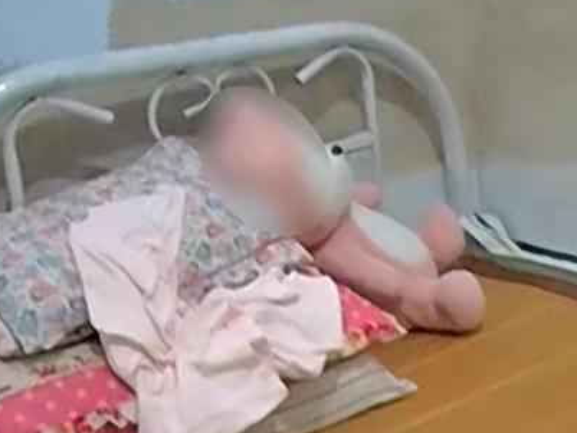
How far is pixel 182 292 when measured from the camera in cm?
117.0

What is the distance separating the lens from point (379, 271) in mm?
1434

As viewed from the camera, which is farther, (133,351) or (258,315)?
(258,315)

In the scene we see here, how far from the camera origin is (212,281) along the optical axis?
1.224 meters

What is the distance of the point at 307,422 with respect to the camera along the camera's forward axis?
47.38 inches

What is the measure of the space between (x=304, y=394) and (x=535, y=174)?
34.66 inches

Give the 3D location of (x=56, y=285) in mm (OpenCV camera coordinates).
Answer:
(-296, 88, 1085)

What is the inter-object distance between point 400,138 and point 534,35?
1.113ft

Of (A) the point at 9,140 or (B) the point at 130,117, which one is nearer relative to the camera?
(A) the point at 9,140

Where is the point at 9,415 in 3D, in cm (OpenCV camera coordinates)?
(-32.9, 23.4, 100.4)

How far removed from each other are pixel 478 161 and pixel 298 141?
0.612 m

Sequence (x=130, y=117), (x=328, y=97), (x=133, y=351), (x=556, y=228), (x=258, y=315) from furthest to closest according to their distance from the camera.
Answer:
1. (x=556, y=228)
2. (x=328, y=97)
3. (x=130, y=117)
4. (x=258, y=315)
5. (x=133, y=351)

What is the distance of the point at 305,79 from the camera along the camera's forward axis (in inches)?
63.82

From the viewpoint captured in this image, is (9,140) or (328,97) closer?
(9,140)

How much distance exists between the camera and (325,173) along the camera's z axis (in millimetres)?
1457

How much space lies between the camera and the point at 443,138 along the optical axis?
1892mm

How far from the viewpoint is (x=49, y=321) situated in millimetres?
1068

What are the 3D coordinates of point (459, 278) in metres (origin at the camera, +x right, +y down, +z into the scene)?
(0.294, 0.106, 1.479)

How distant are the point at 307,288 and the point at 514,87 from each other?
795mm

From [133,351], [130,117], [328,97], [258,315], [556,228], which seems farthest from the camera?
[556,228]

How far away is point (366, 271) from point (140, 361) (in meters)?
0.495

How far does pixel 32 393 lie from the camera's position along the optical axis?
1.028m

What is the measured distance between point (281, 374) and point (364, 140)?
74.6 centimetres
